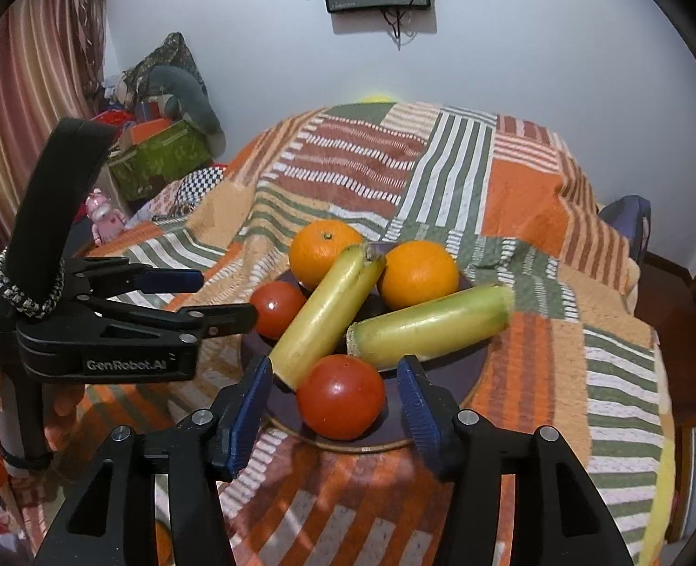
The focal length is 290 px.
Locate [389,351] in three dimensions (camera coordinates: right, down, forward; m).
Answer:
(0.026, 0.042, 0.171)

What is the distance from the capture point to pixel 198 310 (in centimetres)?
12.9

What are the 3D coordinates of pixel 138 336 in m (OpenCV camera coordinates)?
(-0.080, 0.020, 0.088)

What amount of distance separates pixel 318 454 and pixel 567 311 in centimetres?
23.7

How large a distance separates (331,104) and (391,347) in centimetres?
124.8

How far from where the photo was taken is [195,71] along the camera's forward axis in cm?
103.3

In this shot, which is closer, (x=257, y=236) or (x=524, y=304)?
(x=524, y=304)

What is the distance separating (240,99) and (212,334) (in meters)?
1.48

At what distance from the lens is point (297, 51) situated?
0.93 m

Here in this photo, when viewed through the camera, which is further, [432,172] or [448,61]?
[448,61]

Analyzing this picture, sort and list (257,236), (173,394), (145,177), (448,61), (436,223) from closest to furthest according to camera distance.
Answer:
1. (173,394)
2. (257,236)
3. (436,223)
4. (448,61)
5. (145,177)

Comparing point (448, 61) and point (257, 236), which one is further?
point (448, 61)

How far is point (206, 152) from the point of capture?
1.37 metres

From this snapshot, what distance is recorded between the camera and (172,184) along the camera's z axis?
0.86 m

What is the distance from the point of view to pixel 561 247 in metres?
0.27

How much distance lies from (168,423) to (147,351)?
5.34 inches

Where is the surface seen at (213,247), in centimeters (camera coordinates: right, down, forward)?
(-17.5, -4.8, 34.6)

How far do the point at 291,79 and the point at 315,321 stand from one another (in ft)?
4.27

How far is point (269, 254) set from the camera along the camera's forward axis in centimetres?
28.6

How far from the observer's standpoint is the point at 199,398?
0.18m

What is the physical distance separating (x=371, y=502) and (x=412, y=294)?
0.14 metres

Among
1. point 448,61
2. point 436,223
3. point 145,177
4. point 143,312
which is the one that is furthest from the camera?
point 145,177

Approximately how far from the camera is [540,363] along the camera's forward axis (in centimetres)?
17.6
